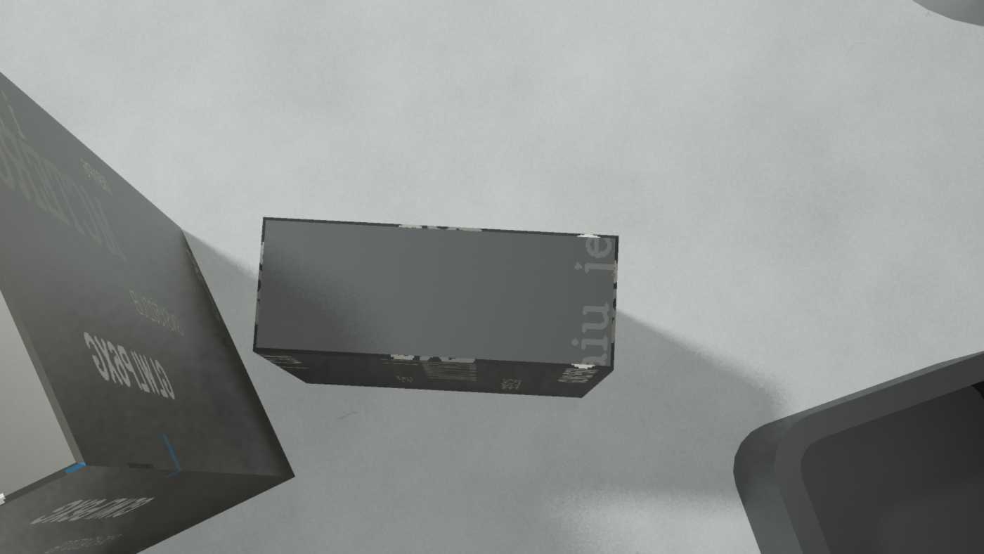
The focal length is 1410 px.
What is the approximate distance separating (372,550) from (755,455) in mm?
105

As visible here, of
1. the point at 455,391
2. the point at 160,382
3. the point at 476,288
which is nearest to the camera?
the point at 160,382

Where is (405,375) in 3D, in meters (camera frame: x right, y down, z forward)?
(-0.021, 0.023, 0.333)

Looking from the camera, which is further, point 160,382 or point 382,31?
point 382,31

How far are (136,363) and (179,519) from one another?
0.102 m

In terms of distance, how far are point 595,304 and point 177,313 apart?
92 millimetres

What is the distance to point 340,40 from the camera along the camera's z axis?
0.397 metres

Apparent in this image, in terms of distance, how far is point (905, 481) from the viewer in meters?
0.377

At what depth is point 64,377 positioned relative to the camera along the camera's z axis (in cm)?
18.7

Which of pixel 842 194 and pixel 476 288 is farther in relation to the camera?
pixel 842 194

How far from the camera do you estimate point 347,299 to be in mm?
292

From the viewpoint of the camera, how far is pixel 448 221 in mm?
389

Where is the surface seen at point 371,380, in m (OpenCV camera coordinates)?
(-0.031, 0.026, 0.358)

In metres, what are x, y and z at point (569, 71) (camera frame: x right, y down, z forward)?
(0.022, -0.058, 0.396)

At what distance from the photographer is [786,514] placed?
0.328 metres

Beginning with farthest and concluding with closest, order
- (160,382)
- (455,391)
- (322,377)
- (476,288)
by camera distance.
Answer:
1. (455,391)
2. (322,377)
3. (476,288)
4. (160,382)

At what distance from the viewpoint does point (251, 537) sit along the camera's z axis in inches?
14.81

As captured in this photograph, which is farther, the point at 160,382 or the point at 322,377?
the point at 322,377

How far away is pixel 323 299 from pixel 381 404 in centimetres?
9.5

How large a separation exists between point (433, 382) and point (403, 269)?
0.067m

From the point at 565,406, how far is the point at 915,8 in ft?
0.496

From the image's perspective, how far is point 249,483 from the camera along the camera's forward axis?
0.327 metres

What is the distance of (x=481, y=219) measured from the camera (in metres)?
0.390
